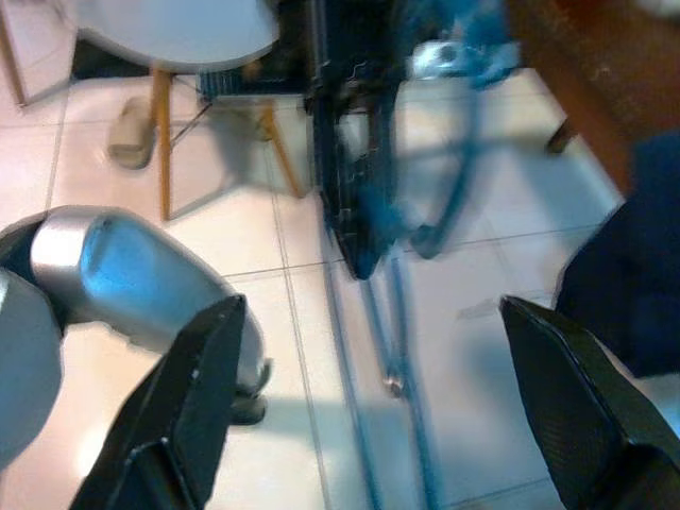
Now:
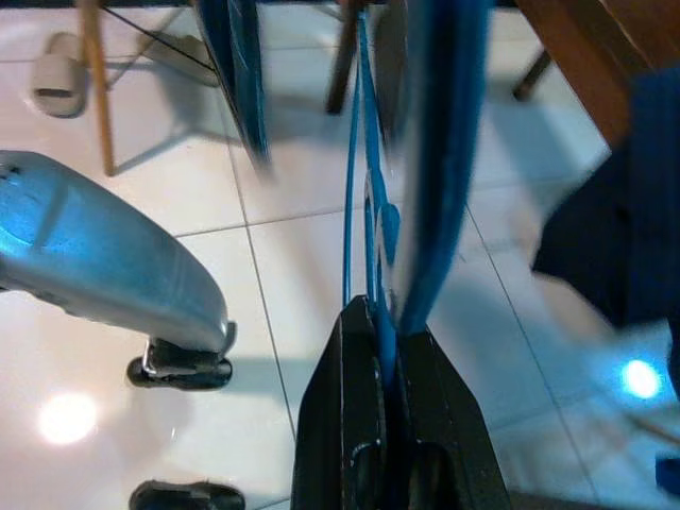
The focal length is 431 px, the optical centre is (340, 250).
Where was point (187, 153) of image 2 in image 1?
[235, 201]
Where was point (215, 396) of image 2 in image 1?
[248, 433]
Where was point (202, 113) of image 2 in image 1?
[250, 165]
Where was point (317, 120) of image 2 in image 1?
hidden
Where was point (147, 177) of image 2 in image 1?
[198, 223]
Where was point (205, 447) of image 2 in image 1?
[236, 482]
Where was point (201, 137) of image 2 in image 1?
[248, 187]
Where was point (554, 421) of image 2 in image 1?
hidden
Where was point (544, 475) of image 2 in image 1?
out of view
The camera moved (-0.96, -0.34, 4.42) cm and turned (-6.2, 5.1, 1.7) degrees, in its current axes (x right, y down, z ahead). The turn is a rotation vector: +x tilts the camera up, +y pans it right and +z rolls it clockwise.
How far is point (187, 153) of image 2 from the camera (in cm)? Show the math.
Same point in image 1: (235, 201)
Lens distortion: small
Corrected for the turn = (235, 201) rotated by (6.2, -5.1, -1.7) degrees = (189, 155)
Shift in x = 189 - 187 = 2 px, too small to triangulate
Depth ≈ 93.8 cm
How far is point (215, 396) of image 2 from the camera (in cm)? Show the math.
Same point in image 1: (248, 433)
Lens distortion: small
Corrected for the turn = (248, 433) rotated by (6.2, -5.1, -1.7) degrees = (216, 387)
Shift in y = 387 - 396 = -9 px, too small to triangulate
Depth ≈ 73.4 cm
